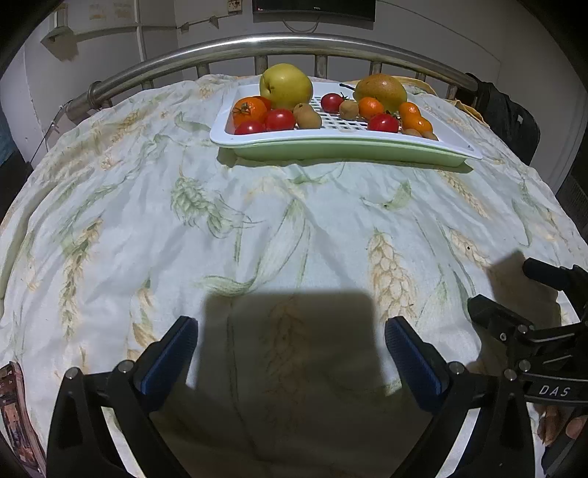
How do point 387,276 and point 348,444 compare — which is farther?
point 387,276

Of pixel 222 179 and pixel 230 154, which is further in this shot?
pixel 230 154

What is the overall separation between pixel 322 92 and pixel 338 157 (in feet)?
0.755

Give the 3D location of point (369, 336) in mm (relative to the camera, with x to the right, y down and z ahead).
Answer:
(38, 40, 100)

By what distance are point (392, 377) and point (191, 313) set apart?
105 mm

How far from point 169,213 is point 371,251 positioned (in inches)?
5.69

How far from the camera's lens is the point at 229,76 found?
39.1 centimetres

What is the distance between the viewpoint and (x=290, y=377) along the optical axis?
90 millimetres

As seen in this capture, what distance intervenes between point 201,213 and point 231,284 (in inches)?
2.50

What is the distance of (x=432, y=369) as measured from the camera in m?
0.061

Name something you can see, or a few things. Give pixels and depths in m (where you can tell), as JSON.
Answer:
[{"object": "mango", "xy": [380, 92], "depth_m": 0.243}, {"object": "metal rail", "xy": [257, 44]}, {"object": "white slotted tray", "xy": [331, 142], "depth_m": 0.165}, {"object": "wheat-print cloth", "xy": [257, 221], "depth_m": 0.146}, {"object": "yellow apple", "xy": [286, 85], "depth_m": 0.212}]

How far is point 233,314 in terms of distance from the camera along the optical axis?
0.352 feet

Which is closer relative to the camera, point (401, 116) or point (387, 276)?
point (387, 276)

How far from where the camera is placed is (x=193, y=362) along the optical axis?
0.091 metres

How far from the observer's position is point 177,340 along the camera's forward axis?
82mm

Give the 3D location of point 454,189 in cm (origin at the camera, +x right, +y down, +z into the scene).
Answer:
(17.1, -6.7, 18.5)

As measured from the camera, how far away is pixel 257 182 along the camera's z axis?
0.171 m

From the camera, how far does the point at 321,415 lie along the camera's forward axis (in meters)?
0.079
